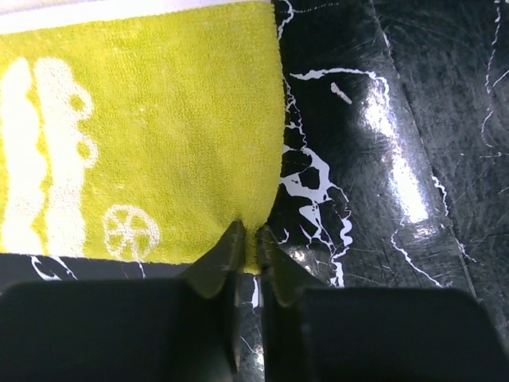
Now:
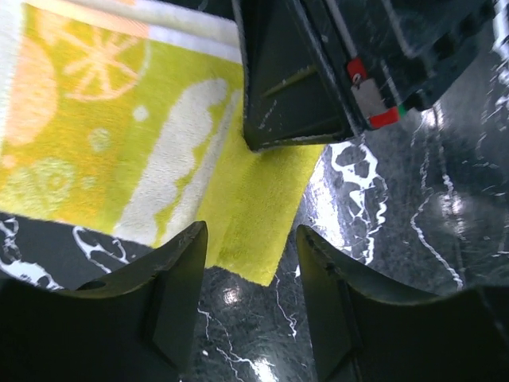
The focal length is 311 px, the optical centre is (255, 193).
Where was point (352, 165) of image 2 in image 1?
[296, 175]
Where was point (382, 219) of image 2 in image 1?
[349, 239]
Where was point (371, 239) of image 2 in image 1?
[338, 264]
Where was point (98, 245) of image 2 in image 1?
[54, 275]
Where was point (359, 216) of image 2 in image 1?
[317, 236]
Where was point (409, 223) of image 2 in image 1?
[389, 242]
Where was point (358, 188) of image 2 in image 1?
[309, 202]
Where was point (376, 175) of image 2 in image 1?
[331, 184]
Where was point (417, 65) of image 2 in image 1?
moved
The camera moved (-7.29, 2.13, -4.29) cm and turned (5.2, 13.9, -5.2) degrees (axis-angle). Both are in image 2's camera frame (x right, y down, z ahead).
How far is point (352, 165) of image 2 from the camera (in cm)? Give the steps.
Same point in image 1: (296, 175)
Lens distortion: small
Without the rotation = (296, 175) rotated by (-5.2, -13.9, 5.2) degrees = (220, 204)
Disparity in x = 220 - 352 = -132 px
Pixels from centre = 220 - 255 = -35 px
Depth = (focal length * move right - pixels from centre * move ahead) / disparity = (311 * (-7.29) - (-35) * (-4.29)) / (-132) = (-2267.19 - 150.15) / (-132) = -2417.34 / (-132) = 18.3 cm
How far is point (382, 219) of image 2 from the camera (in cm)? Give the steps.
Same point in image 1: (349, 239)
Lens distortion: small
Without the rotation = (349, 239) rotated by (-5.2, -13.9, 5.2) degrees = (266, 271)
Disparity in x = 266 - 382 = -116 px
Pixels from centre = 266 - 255 = 11 px
Depth = (focal length * move right - pixels from centre * move ahead) / disparity = (311 * (-7.29) - 11 * (-4.29)) / (-116) = (-2267.19 - (-47.19)) / (-116) = -2220 / (-116) = 19.1 cm
